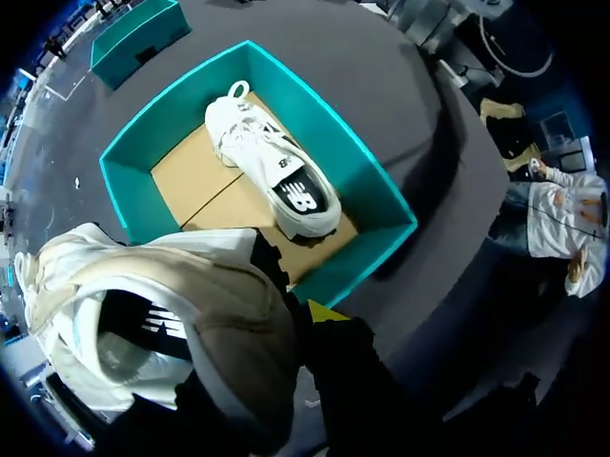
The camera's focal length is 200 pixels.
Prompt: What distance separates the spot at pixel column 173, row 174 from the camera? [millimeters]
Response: 323 mm

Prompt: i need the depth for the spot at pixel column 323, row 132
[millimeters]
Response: 253 mm

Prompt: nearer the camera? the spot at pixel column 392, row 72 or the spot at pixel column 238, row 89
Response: the spot at pixel column 238, row 89

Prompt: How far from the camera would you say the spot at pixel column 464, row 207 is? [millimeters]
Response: 383 mm

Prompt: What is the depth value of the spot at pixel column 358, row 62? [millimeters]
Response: 362 mm

